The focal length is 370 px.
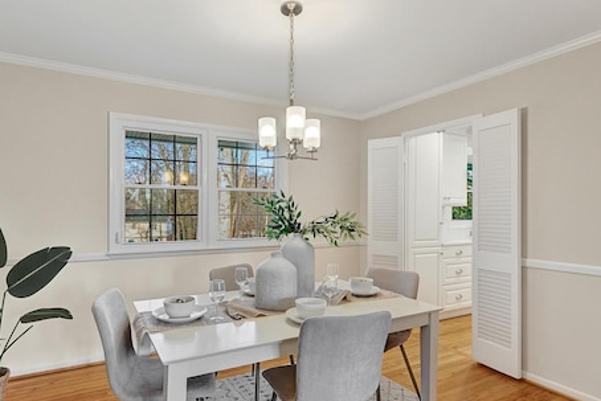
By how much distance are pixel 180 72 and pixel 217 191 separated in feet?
3.80

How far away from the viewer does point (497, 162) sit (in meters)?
3.17

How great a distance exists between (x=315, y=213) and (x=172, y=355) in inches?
122

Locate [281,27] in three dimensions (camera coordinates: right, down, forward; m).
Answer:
(-0.14, -1.14, 2.48)

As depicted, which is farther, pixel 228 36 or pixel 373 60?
pixel 373 60

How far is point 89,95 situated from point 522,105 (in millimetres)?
3576

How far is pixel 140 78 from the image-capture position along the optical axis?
327 centimetres

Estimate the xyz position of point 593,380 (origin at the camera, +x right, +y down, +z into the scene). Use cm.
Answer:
(200, 124, 261)

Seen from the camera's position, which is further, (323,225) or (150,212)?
(150,212)

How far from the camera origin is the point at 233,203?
3818 mm

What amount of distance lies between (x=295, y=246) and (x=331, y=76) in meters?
1.89

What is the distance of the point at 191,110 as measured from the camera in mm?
3550

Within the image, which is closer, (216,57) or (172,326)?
(172,326)

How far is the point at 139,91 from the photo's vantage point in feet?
10.8

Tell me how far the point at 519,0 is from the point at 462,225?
10.0ft

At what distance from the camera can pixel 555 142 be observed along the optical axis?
9.49 feet

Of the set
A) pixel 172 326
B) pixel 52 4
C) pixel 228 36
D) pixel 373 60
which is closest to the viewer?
pixel 172 326

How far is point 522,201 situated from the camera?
308 centimetres

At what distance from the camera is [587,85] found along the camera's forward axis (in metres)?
2.74

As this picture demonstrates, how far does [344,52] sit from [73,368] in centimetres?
338

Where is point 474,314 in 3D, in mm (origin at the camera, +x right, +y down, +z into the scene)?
(1511, 1005, 3288)

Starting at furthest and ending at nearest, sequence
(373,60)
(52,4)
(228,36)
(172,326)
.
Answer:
(373,60), (228,36), (52,4), (172,326)

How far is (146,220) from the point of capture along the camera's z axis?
3341mm
